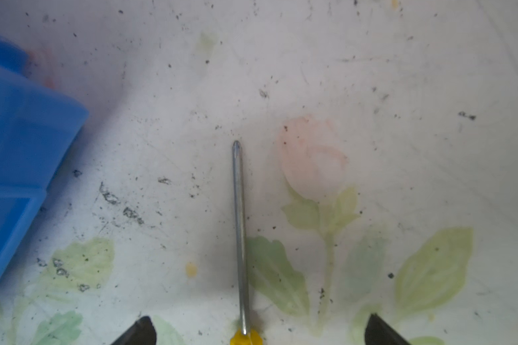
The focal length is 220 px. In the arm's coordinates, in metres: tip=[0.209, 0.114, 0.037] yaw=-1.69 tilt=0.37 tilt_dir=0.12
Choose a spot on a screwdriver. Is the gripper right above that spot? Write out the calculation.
Screwdriver: at (246, 343)
Spot straight below the gripper: (262, 288)
Gap right in the picture ~ -0.008 m
Gap up in the picture ~ -0.027 m
Picture right, in the arm's axes = (cos(yaw), sin(yaw)) = (cos(-1.69), sin(-1.69)) = (-0.119, -0.993)
Picture up, in the arm's axes = (-sin(yaw), cos(yaw)) = (0.993, -0.119)
Move = gap right * picture right + gap up * picture up = -0.008 * (-0.119, -0.993) + (-0.027) * (0.993, -0.119) = (-0.026, 0.011) m
Target = tip + move = (0.209, 0.114) + (-0.026, 0.011) = (0.183, 0.125) m
Distance to move = sqrt((-0.026)**2 + 0.011**2) = 0.028 m
Lined up (within 0.02 m)? 0.028 >= 0.02, so no
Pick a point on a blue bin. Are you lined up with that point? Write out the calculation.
Blue bin: at (13, 125)
Spot straight below the gripper: (262, 288)
Gap right in the picture ~ -0.085 m
Gap up in the picture ~ 0.076 m
Picture right, in the arm's axes = (cos(yaw), sin(yaw)) = (cos(-1.69), sin(-1.69)) = (-0.119, -0.993)
Picture up, in the arm's axes = (-sin(yaw), cos(yaw)) = (0.993, -0.119)
Move = gap right * picture right + gap up * picture up = -0.085 * (-0.119, -0.993) + 0.076 * (0.993, -0.119) = (0.086, 0.075) m
Target = tip + move = (0.209, 0.114) + (0.086, 0.075) = (0.295, 0.189) m
Distance to move = sqrt(0.086**2 + 0.075**2) = 0.114 m
Lined up (within 0.02 m)? 0.114 >= 0.02, so no
